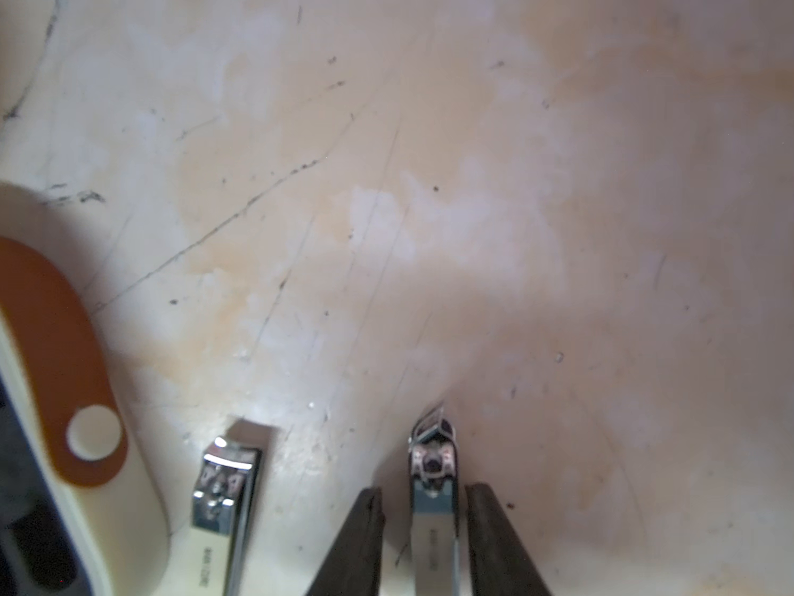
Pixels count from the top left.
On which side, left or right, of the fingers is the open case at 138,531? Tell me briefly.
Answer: Left, that's it.
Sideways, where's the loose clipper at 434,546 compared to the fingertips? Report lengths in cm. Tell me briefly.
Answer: 0.4 centimetres to the right, more or less.
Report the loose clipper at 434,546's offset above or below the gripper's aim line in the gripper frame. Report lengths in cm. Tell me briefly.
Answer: Estimate: 0.3 centimetres down.
